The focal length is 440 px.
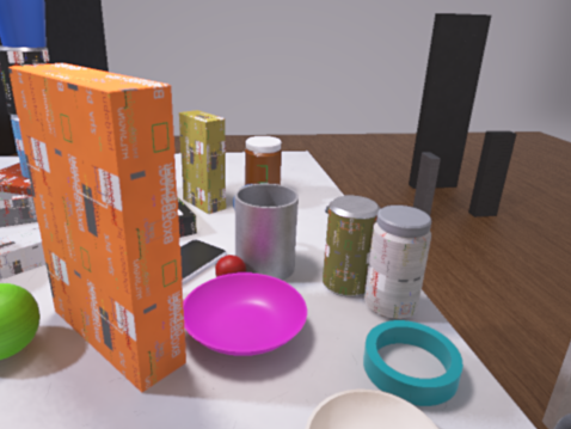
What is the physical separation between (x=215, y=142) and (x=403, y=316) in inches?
16.60

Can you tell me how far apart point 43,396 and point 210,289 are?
0.675 ft

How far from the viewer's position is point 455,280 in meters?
2.400

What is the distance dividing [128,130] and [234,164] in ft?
2.445

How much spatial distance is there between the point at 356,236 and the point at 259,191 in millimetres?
169

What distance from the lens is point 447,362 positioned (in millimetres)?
475

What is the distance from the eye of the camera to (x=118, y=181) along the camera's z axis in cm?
33.9

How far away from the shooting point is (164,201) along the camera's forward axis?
38.0 centimetres

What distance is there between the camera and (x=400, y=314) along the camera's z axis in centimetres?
54.5

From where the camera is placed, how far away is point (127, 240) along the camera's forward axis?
0.363 metres

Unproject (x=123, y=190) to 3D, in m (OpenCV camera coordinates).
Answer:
(-0.128, -0.019, 0.345)

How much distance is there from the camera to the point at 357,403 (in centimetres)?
41.7

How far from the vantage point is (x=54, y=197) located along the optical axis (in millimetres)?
434

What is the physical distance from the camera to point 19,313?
443 millimetres

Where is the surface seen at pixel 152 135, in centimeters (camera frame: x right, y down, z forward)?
(-10.8, -6.4, 35.0)

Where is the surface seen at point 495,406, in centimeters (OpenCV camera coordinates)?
(20.2, 18.5, 43.9)
